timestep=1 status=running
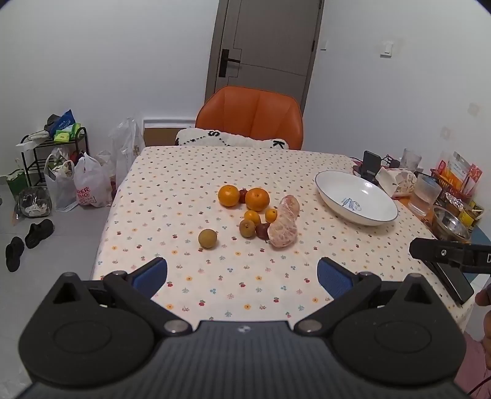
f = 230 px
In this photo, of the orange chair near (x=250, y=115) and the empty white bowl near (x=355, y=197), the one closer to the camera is the empty white bowl.
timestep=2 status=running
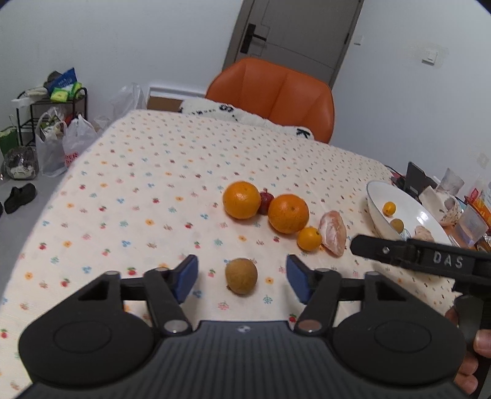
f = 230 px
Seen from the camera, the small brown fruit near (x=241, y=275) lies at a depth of 16 centimetres.
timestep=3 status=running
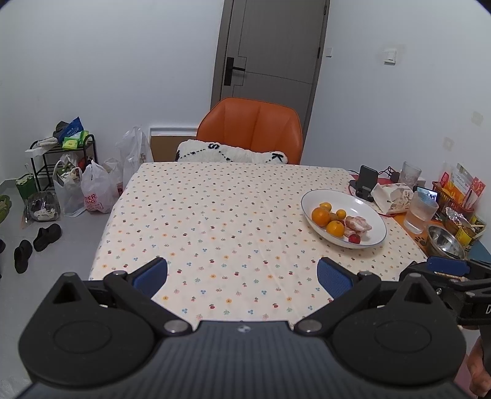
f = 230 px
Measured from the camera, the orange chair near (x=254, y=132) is 102 centimetres away.
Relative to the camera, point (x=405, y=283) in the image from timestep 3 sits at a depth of 7 centimetres.
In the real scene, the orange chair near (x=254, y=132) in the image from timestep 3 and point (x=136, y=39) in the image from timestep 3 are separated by 130 centimetres, point to point.
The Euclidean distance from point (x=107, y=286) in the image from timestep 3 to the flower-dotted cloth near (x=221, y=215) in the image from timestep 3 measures 39 centimetres.
